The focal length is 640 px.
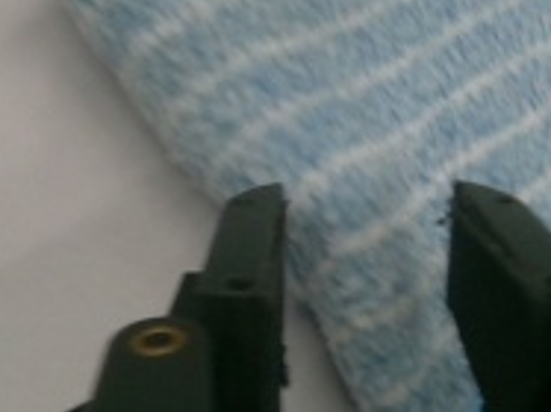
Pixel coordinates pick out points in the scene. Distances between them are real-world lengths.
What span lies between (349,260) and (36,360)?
65 mm

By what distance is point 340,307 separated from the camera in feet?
0.35

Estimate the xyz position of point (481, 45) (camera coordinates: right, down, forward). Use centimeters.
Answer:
(4.9, -3.9, 15.1)

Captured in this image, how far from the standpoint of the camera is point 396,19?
148 millimetres

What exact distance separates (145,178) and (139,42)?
3.0 cm

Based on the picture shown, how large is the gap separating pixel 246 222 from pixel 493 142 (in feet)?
0.26

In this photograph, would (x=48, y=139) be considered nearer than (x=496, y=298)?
No

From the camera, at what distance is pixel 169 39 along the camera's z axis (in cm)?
12.9

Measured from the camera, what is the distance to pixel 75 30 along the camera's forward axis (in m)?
0.15

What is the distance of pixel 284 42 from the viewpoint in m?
0.14

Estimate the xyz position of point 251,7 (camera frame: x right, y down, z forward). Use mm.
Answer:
(-5, -42, 135)

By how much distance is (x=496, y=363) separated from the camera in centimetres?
8.1

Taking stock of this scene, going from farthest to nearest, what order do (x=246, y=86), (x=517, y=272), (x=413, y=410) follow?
1. (x=246, y=86)
2. (x=413, y=410)
3. (x=517, y=272)

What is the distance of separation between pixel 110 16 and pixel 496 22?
0.09m

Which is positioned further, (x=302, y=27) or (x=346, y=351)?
(x=302, y=27)

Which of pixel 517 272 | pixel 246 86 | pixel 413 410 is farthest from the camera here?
pixel 246 86

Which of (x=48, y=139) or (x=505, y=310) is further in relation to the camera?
(x=48, y=139)

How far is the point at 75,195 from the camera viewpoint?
138mm

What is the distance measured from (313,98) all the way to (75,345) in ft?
0.23

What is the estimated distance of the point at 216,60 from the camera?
13.0cm

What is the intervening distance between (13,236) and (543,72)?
12.6 cm

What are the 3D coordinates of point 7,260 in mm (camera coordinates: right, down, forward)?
(-54, 11, 132)

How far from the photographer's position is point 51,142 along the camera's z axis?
0.466ft
